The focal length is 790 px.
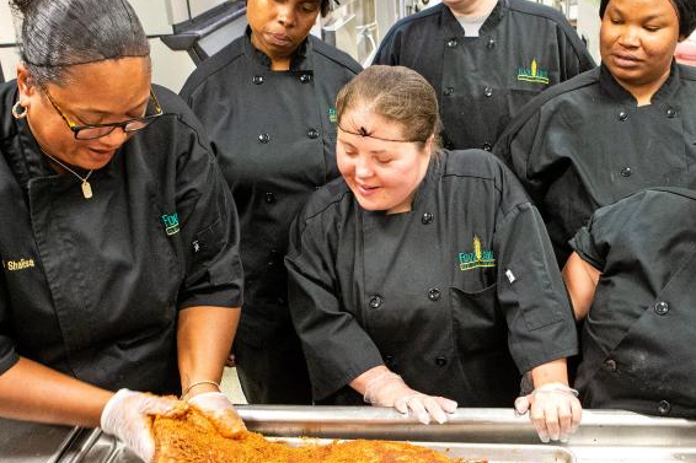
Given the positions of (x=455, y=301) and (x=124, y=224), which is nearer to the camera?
(x=124, y=224)

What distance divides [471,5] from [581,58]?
402 millimetres

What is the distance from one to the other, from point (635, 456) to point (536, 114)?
1070 mm

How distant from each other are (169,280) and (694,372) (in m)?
1.00

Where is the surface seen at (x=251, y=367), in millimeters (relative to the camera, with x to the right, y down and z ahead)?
(-294, 420, 2422)

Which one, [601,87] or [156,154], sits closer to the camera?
[156,154]

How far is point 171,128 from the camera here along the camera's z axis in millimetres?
1555

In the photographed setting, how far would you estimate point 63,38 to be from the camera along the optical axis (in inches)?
47.4

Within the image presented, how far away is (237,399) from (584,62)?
1908mm

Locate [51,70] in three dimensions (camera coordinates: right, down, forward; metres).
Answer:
(-0.44, -0.24, 1.22)

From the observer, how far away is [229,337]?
1.64 meters

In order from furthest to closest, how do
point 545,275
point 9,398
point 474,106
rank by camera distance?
1. point 474,106
2. point 545,275
3. point 9,398

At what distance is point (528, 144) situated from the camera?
2.15 metres

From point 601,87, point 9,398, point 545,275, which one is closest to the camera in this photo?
point 9,398

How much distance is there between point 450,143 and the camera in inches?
104

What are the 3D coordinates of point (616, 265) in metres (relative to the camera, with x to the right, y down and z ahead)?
(0.55, 0.07, 1.57)

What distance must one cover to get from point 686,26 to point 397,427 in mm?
1302

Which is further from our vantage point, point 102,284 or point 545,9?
point 545,9

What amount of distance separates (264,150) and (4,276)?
3.01ft

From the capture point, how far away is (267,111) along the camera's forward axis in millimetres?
2207

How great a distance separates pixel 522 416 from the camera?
1.41 metres

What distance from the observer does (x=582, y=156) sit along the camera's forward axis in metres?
2.06

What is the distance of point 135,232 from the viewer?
1.47m
